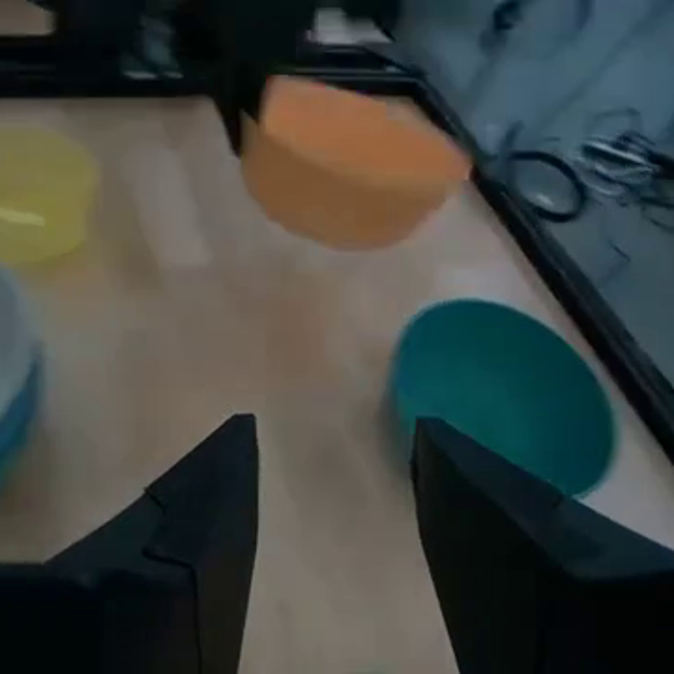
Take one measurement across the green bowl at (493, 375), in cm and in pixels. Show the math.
Physical span ≈ 14.5 cm
Edges: (395, 358), (612, 422)
Span in pixels = √((612 − 395)² + (422 − 358)²) = 226 px
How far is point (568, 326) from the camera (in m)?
0.534
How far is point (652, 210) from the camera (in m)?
2.100
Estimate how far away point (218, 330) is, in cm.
45.5
